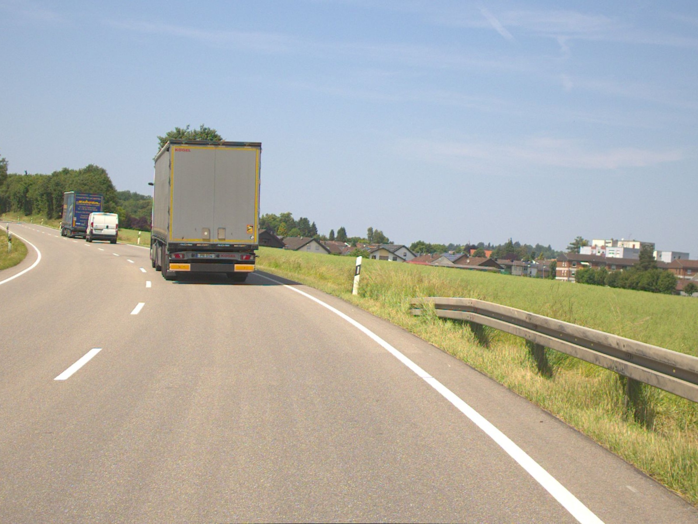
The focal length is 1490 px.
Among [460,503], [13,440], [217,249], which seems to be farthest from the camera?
[217,249]

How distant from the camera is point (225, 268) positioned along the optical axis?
40709 mm

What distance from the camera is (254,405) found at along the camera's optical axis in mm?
13259

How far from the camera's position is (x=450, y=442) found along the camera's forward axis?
11085mm

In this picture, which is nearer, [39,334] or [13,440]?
[13,440]

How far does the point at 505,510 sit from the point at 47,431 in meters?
4.42

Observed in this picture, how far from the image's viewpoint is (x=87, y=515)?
26.6 feet

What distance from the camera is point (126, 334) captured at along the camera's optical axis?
71.4 ft

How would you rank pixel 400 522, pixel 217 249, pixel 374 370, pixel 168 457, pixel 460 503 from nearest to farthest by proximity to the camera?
pixel 400 522, pixel 460 503, pixel 168 457, pixel 374 370, pixel 217 249

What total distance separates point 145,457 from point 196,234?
30.5 metres

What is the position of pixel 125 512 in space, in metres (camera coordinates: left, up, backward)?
(1.23, -1.37, -8.21)

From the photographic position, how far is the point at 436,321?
24.1 metres

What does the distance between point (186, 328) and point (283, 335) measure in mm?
1736

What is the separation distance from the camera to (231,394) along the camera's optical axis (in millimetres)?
14106

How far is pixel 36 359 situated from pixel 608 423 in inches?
315

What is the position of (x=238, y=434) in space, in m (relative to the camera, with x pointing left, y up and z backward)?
(0.85, -1.32, -11.50)

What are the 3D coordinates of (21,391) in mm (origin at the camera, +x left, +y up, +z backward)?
(3127, -1221, -14235)

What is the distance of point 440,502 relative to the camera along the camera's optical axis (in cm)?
855

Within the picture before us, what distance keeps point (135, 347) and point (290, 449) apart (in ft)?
29.6

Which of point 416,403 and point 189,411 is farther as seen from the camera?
point 416,403

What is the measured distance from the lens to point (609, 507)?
27.8 feet

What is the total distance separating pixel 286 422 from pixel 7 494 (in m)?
3.79
